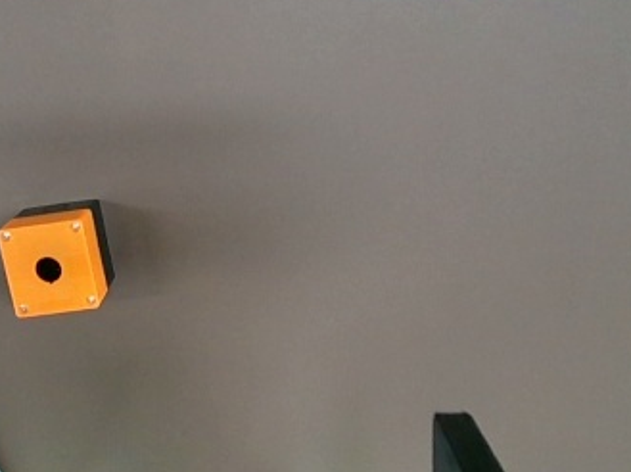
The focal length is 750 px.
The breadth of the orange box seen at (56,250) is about 85 mm.
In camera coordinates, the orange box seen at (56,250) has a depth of 602 mm.
